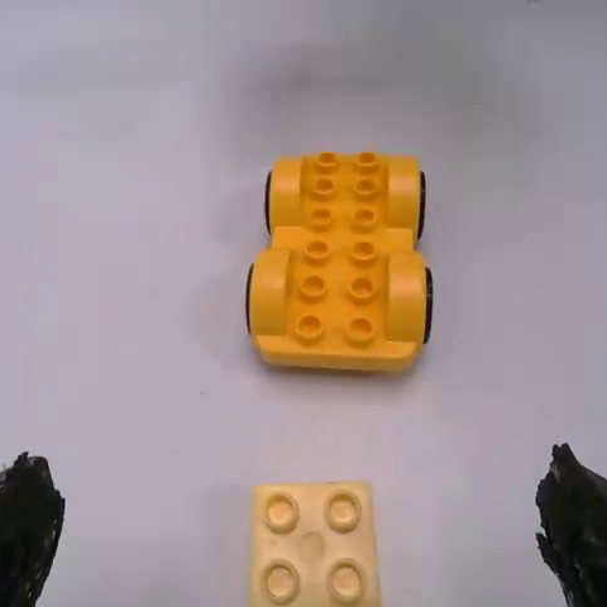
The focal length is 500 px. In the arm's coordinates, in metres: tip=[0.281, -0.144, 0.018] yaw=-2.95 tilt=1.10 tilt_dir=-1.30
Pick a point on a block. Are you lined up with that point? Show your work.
Block: pixel (314, 548)
Where the gripper would land if lowered vertically: (315, 529)
Gap right in the picture ≈ 0.000 m
Gap up in the picture ≈ -0.004 m
Picture right, in the arm's axes = (cos(yaw), sin(yaw)) = (cos(-2.95), sin(-2.95)) = (-0.982, -0.190)
Picture up, in the arm's axes = (-sin(yaw), cos(yaw)) = (0.190, -0.982)
Move = gap right · picture right + gap up · picture up = 0.000 · (-0.982, -0.190) + (-0.004) · (0.190, -0.982) = (-0.001, 0.004) m
Target = tip + move = (0.281, -0.144) + (-0.001, 0.004) = (0.280, -0.140) m
Length of the move = √((-0.001)² + 0.004²) = 0.004 m
Lined up (within 0.02 m)? 0.004 < 0.02, so yes
